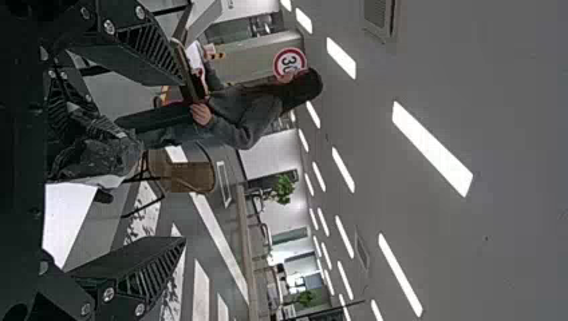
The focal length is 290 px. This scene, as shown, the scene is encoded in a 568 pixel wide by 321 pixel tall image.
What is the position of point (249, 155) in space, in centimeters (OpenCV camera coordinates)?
(-133.8, -11.6, 1008.8)

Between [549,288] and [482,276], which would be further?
[482,276]

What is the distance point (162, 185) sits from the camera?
6.806 ft

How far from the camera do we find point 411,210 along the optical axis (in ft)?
11.423

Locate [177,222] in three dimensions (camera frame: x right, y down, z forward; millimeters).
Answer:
(-1304, 749, 3410)

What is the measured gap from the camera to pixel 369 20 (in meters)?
3.570

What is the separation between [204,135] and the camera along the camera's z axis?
1.599 m

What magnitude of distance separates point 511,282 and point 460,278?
0.708 metres

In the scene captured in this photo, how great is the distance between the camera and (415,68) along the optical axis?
2.767 metres

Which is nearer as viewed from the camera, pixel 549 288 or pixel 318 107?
pixel 549 288

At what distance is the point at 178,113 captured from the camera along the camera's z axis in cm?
143.2

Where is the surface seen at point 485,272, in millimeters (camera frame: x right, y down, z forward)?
(1608, 925, 2352)

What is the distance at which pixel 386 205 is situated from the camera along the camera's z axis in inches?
168.05

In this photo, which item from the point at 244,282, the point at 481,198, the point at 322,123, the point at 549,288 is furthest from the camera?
the point at 322,123

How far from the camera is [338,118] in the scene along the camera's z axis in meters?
5.741

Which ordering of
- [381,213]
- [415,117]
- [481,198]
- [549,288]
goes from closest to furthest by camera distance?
[549,288]
[481,198]
[415,117]
[381,213]

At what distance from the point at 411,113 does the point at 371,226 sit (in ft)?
9.025

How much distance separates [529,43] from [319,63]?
5073mm

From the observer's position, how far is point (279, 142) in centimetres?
1011.9

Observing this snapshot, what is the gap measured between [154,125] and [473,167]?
2241 mm

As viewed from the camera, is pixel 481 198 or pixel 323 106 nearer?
pixel 481 198

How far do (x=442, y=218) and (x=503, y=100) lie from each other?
54.35 inches

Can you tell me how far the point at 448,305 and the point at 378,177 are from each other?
184.5 centimetres
